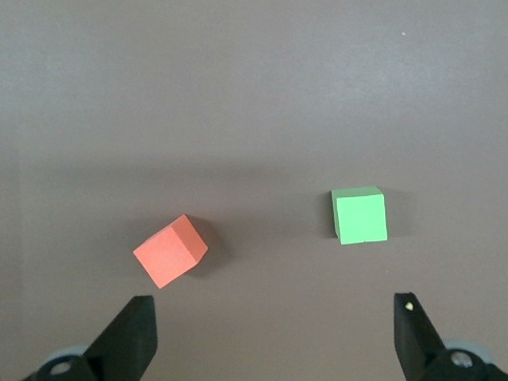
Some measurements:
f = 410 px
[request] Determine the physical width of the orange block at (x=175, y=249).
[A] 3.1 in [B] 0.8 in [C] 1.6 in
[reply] A
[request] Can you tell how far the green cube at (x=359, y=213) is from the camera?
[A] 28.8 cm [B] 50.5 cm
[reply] B
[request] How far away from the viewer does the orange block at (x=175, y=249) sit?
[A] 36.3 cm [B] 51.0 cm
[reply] B
